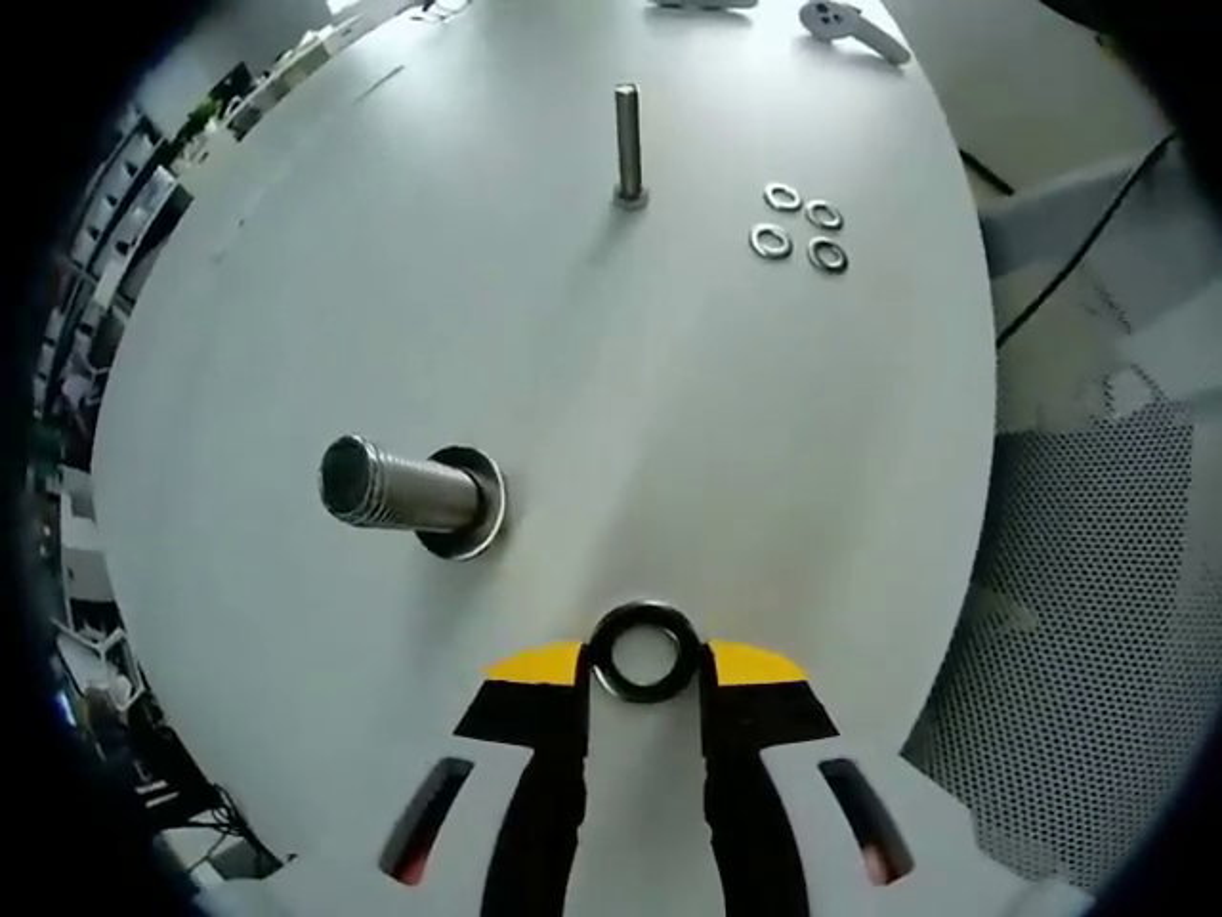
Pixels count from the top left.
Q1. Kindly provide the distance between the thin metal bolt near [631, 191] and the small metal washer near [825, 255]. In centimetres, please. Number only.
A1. 8.9

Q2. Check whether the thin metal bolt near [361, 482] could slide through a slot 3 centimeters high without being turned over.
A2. no

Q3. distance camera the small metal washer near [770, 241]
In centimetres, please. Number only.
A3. 14.8

